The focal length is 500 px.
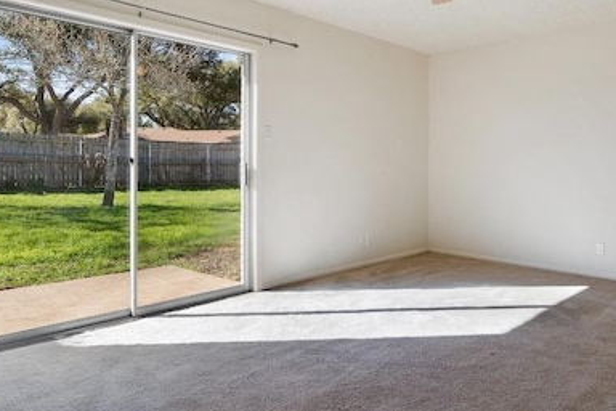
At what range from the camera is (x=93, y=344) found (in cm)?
352

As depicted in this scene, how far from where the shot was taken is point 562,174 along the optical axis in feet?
16.1

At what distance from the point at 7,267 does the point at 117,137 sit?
1.08m

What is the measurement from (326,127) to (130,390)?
10.2 feet

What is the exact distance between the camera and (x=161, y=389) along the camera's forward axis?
281cm

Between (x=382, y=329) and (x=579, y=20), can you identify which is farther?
(x=579, y=20)

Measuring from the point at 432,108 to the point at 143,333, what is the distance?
4.19 meters

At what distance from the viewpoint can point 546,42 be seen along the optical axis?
491 cm

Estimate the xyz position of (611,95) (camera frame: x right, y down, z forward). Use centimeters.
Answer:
(297, -107, 444)

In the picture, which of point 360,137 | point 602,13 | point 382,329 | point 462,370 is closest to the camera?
point 462,370

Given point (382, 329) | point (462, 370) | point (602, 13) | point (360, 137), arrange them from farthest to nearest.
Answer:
1. point (360, 137)
2. point (602, 13)
3. point (382, 329)
4. point (462, 370)

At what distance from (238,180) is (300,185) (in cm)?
64

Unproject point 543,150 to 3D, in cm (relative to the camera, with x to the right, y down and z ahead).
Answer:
(252, -59, 505)

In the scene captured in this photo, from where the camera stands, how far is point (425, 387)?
8.60 feet

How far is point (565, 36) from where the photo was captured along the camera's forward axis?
4746 millimetres

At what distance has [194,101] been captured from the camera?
14.4 feet

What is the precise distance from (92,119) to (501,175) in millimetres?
4066

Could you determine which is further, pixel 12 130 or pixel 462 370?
pixel 12 130

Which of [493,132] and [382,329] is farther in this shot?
[493,132]

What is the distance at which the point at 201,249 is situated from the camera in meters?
4.56

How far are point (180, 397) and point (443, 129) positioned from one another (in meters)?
4.50

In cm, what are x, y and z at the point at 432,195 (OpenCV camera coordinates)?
(160, -14, 627)

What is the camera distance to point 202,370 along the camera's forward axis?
302 cm
